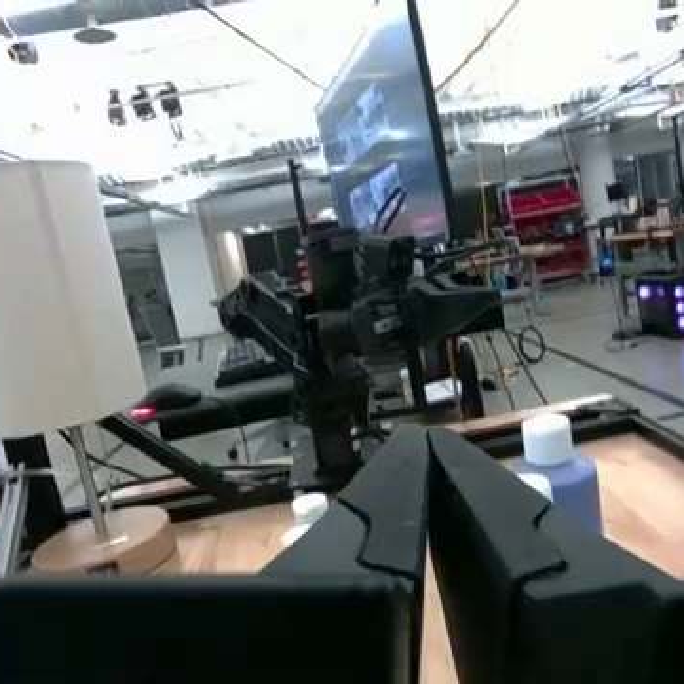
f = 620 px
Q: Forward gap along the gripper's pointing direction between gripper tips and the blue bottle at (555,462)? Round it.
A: 20 centimetres.
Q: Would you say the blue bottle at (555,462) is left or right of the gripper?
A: Right.
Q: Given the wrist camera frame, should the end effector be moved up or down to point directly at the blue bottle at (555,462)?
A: Down.
